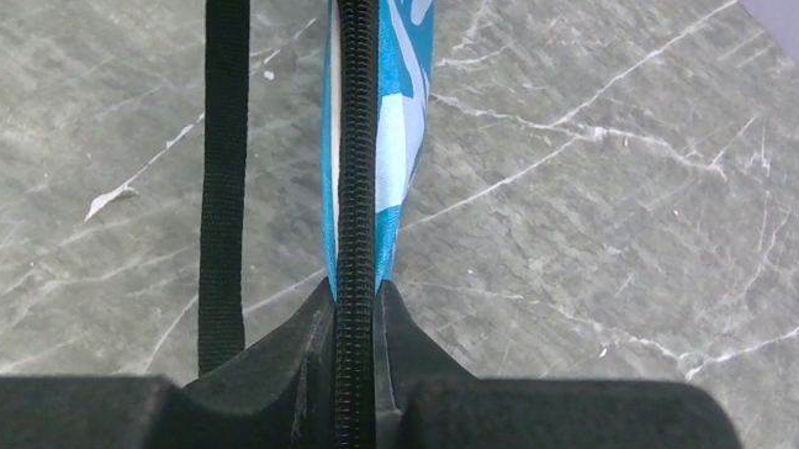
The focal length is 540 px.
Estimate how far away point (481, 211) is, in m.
0.41
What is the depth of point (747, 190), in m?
0.51
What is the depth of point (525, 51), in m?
0.46
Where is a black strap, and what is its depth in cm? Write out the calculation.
Location: (221, 328)
Edges: (205, 151), (246, 152)
Span in the image = sqrt((246 - 205)**2 + (152 - 151)**2) = 41 px
True span ~ 2.6 cm
Depth = focal length * true span / span in the image = 540 * 2.6 / 41 = 34.2 cm
